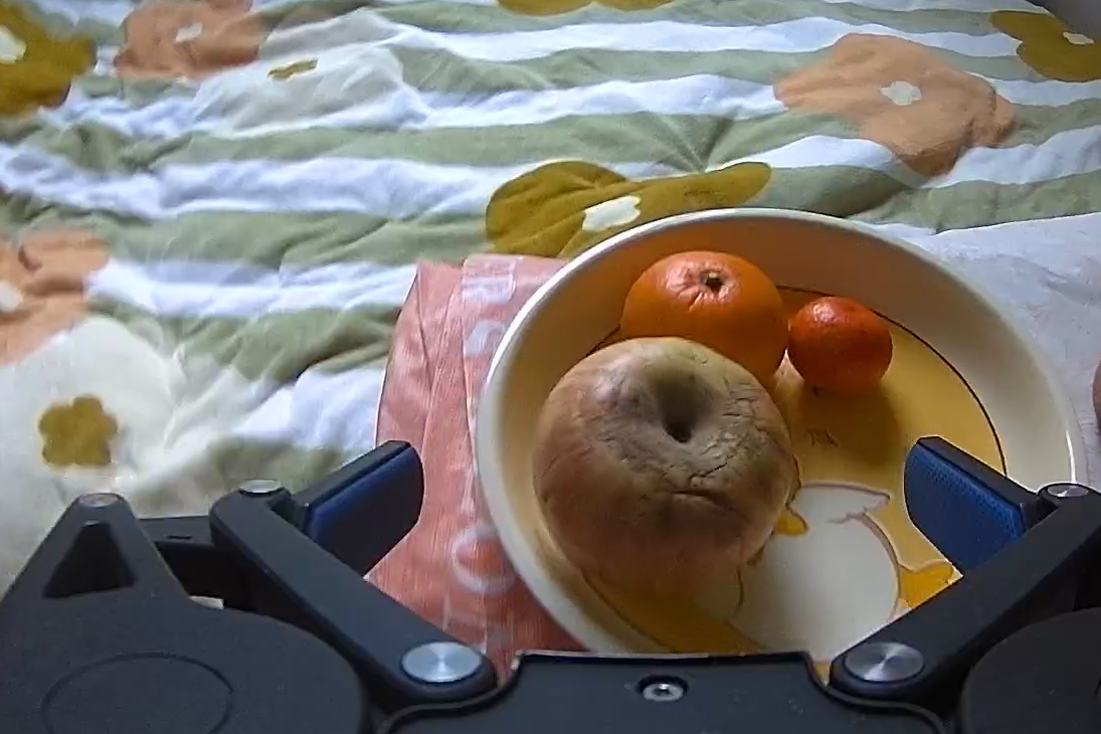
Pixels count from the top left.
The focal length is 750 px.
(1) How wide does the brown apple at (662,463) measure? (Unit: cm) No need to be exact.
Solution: 7 cm.
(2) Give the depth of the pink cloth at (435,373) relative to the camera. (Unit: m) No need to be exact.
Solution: 0.26 m.
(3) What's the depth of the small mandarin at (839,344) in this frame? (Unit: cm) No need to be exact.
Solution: 25 cm.
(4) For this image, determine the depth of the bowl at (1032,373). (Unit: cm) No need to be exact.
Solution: 25 cm.
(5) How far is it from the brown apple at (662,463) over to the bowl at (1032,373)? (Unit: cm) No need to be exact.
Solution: 15 cm.
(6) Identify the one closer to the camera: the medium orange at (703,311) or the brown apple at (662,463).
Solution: The brown apple.
